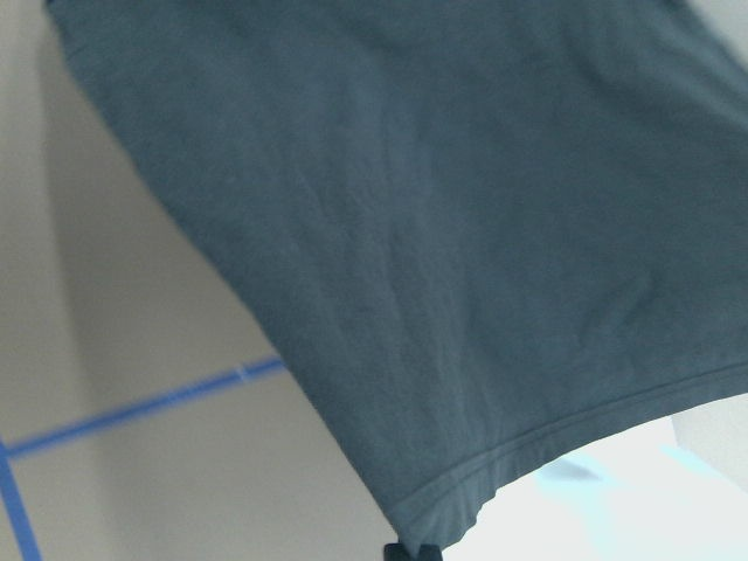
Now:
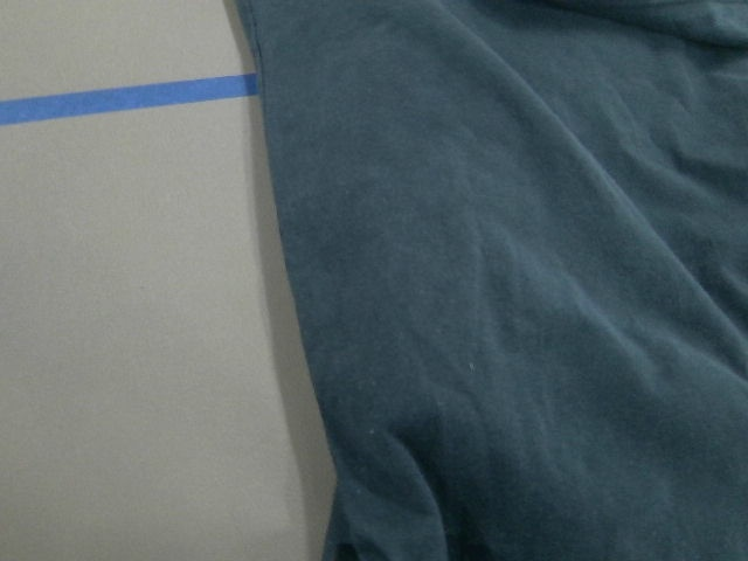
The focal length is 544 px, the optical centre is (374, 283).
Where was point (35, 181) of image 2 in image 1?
out of view
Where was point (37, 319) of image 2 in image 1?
out of view
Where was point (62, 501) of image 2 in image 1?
out of view
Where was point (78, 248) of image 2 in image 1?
out of view
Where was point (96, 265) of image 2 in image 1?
out of view
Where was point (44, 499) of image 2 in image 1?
out of view
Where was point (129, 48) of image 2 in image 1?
out of view
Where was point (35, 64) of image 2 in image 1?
out of view
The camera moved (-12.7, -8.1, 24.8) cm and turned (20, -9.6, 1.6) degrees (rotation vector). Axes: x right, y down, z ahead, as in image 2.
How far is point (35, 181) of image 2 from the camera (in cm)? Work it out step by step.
Same point in image 1: out of view, so can't triangulate
Depth by eye ≈ 18.3 cm
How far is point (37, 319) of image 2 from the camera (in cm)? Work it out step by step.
Same point in image 1: out of view, so can't triangulate
Depth by eye ≈ 16.8 cm
